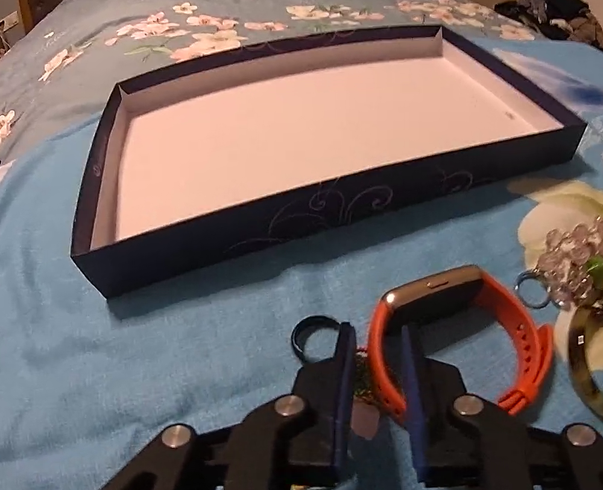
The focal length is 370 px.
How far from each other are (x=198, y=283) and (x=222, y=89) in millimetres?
184

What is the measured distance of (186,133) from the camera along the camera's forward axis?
24.5 cm

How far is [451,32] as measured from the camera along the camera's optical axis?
28.4cm

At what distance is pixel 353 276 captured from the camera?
160 millimetres

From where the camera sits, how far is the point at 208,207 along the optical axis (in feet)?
0.64

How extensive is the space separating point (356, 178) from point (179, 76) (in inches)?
7.79

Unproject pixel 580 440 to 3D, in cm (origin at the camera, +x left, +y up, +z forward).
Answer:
(-5.3, -4.1, 5.1)

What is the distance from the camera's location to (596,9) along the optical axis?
100.7 cm

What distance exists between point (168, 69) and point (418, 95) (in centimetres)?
20.0

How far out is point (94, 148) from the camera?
19.7 centimetres

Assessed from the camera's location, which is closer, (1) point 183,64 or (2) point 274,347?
(2) point 274,347

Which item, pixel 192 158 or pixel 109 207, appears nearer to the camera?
pixel 109 207

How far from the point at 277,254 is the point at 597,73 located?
0.43m

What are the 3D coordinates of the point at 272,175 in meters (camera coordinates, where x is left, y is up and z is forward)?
(0.017, 0.038, 0.207)

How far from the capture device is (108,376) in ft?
0.45

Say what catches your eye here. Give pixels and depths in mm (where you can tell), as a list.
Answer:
- black ring (307, 329)
- pink pendant (366, 422): 118 mm
- orange smartwatch (517, 327): 128 mm
- shallow dark-blue box (343, 208): 166 mm

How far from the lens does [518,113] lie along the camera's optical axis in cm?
23.5

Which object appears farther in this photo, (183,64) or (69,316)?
(183,64)
